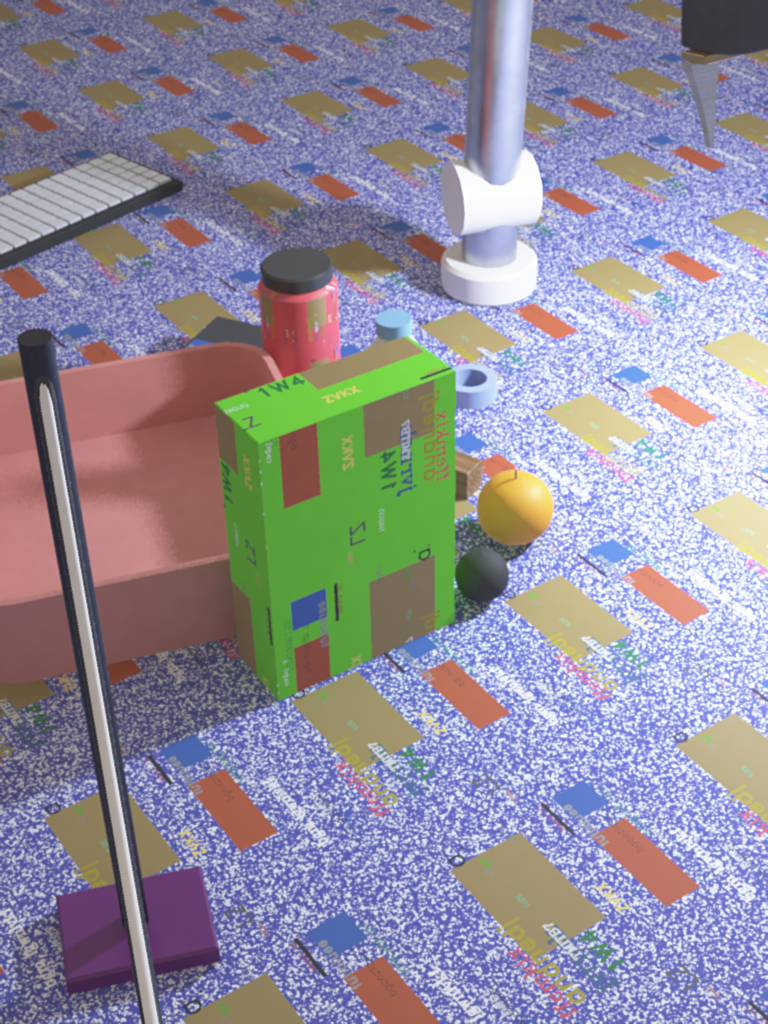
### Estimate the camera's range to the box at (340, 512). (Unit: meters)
about 1.12m

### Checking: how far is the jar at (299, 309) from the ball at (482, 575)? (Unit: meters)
about 0.32m

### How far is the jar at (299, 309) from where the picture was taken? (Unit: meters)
about 1.40m

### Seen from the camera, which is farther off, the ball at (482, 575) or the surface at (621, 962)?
the ball at (482, 575)

